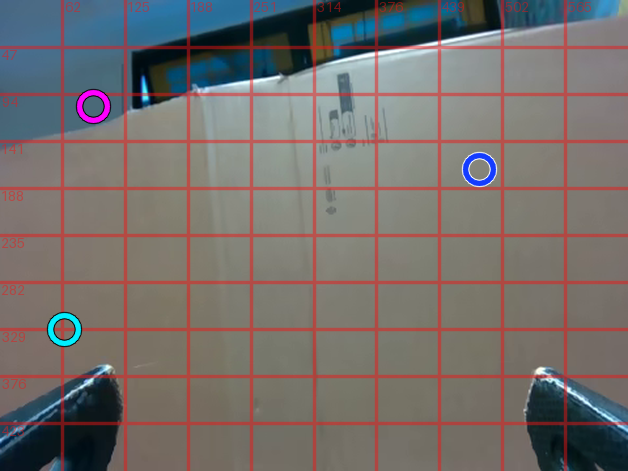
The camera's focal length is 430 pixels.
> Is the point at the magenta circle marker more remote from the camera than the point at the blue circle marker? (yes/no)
yes
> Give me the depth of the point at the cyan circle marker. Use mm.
789
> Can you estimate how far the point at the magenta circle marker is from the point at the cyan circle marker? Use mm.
2339
